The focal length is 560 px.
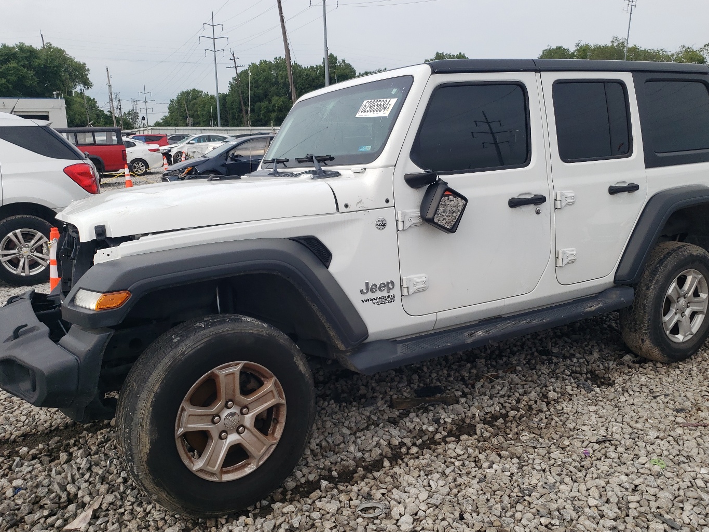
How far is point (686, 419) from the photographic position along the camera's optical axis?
10.9 ft

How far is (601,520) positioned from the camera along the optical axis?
2.50 metres

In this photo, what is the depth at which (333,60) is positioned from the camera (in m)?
75.3

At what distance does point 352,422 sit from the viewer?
3.48m

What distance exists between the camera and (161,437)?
2.35 meters

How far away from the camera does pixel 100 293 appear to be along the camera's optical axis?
230 centimetres

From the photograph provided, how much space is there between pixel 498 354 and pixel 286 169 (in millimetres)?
2227

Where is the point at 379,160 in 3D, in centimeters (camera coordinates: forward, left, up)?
(294, -13, 55)

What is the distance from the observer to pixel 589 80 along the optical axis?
364cm

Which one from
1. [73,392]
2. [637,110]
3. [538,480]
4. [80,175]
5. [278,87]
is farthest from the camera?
[278,87]

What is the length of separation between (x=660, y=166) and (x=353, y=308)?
2.59 meters

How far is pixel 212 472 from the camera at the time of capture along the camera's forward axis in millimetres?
2505

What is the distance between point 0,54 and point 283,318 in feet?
266

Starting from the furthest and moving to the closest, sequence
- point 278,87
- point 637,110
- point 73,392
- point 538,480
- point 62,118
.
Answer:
1. point 278,87
2. point 62,118
3. point 637,110
4. point 538,480
5. point 73,392

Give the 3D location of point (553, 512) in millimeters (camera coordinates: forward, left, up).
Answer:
(2577, -925, -1146)

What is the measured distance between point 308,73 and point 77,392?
260 ft

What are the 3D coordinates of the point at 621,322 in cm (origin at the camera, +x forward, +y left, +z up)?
(407, -196, -41)

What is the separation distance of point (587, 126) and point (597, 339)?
1.90m

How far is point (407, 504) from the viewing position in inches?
106

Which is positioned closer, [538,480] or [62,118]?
[538,480]

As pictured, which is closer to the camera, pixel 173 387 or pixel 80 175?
pixel 173 387

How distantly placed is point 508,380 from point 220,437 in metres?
2.22

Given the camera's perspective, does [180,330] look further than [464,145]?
No
